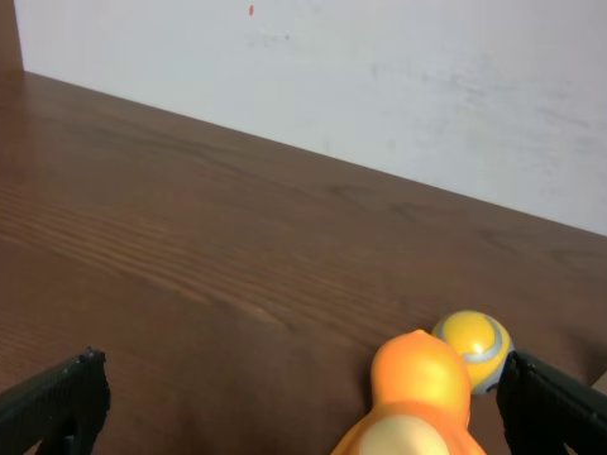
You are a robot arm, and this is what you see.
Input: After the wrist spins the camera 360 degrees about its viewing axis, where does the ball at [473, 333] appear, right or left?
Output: right
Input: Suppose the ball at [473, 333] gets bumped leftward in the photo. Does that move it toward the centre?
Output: yes
